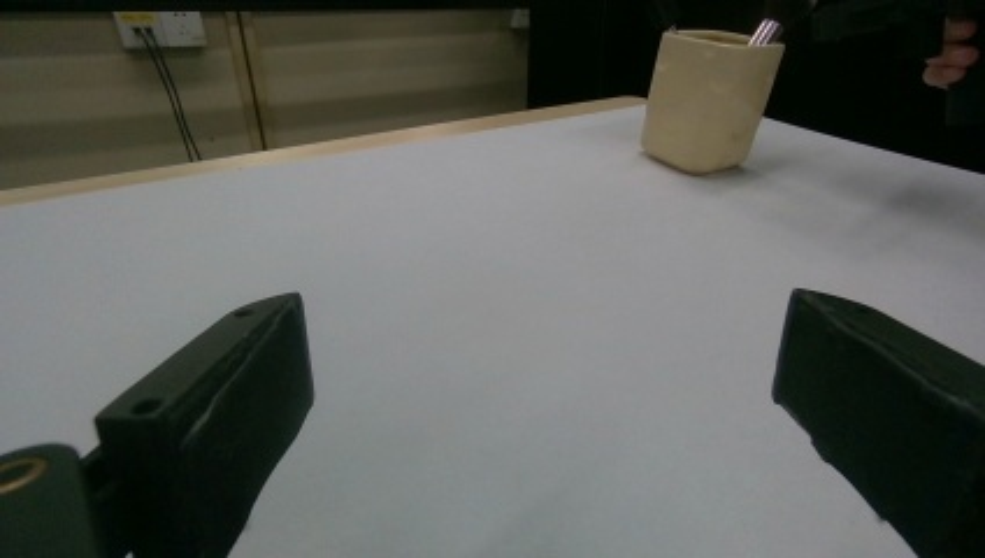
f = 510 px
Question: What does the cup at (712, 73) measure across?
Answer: Roughly 9.5 cm

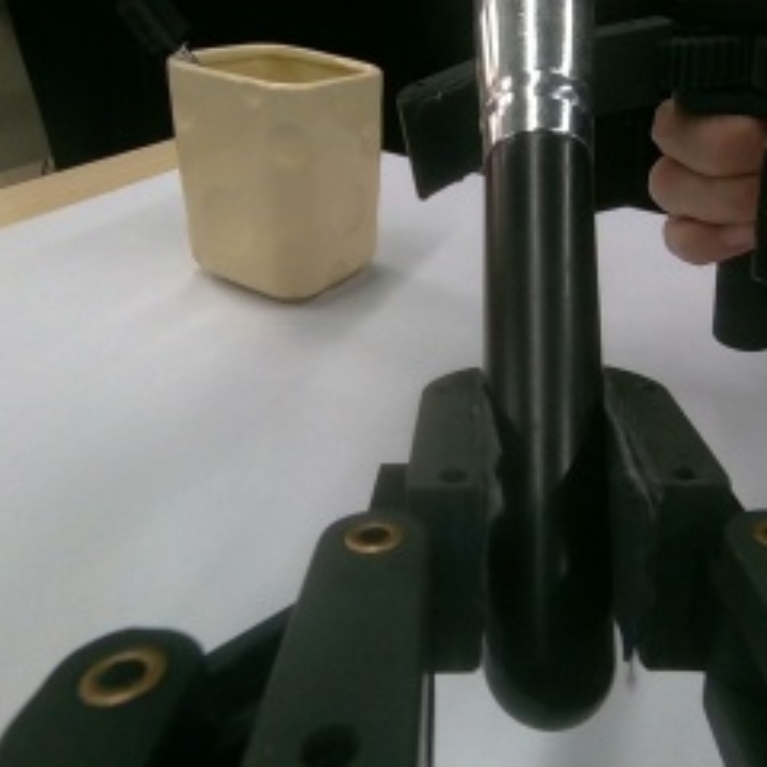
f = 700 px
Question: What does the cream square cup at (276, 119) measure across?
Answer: Roughly 9.6 cm

